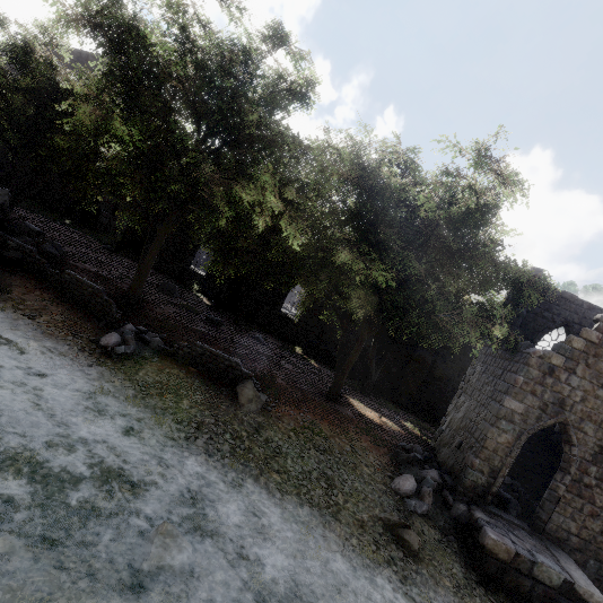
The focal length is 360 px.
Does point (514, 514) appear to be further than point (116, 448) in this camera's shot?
Yes

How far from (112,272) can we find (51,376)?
9961 mm

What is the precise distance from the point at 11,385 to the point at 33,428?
1.68 m

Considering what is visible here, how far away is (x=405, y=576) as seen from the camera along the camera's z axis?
8.86m

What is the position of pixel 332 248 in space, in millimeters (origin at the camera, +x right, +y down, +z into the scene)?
(1265, -2026, 14422)

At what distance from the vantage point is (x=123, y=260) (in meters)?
24.6

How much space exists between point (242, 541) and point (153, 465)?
2.78m

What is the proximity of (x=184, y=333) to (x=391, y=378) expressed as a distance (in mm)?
16687

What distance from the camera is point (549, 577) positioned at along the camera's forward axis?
9.71m

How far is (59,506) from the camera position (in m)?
6.80

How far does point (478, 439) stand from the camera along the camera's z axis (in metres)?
13.0

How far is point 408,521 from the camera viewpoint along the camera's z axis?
10.9 meters

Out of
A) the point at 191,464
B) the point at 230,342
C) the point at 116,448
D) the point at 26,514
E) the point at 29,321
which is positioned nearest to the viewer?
the point at 26,514

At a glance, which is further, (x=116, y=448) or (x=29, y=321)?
(x=29, y=321)

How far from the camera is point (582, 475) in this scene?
1176 centimetres

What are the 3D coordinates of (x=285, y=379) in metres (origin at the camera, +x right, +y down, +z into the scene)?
(-0.69, 3.53, 15.86)

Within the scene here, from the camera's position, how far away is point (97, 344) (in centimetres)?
1217

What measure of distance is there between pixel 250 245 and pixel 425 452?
12.8m

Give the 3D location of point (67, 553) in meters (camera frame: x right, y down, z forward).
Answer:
(-4.01, 4.35, 6.09)

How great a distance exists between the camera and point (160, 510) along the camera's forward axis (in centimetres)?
760

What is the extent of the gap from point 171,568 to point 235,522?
192 cm

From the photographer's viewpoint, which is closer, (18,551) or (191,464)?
(18,551)

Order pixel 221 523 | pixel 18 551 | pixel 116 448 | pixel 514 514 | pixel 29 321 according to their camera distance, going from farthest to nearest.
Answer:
pixel 514 514 → pixel 29 321 → pixel 116 448 → pixel 221 523 → pixel 18 551
